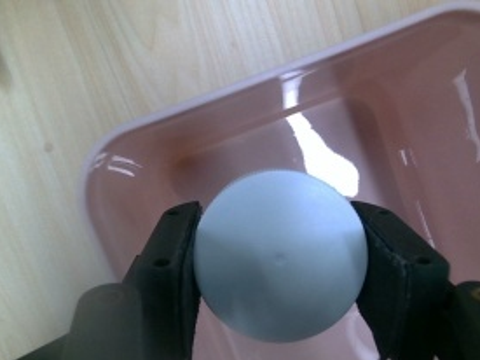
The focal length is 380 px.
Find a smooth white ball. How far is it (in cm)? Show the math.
Location: (280, 240)
Endpoints: (194, 256), (365, 256)
Size in pixels = 365 - 194 = 171 px
True size ~ 3.9 cm
Distance = focal length * true size / size in pixels = 380 * 3.9 / 171 = 8.7 cm
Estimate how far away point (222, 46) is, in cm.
24.2
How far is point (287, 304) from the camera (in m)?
0.086
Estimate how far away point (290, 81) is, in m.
0.145
